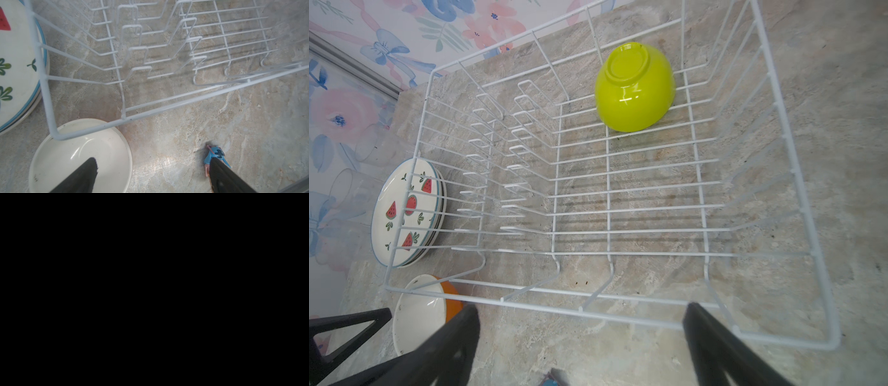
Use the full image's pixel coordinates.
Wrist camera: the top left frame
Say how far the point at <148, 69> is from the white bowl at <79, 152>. 0.18 metres
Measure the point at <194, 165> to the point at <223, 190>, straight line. 0.17 metres
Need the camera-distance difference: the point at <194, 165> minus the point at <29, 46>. 0.07 metres
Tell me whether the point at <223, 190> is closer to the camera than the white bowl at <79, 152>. Yep
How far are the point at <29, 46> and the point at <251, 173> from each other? 0.46 metres
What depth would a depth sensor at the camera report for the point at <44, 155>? 0.15 metres
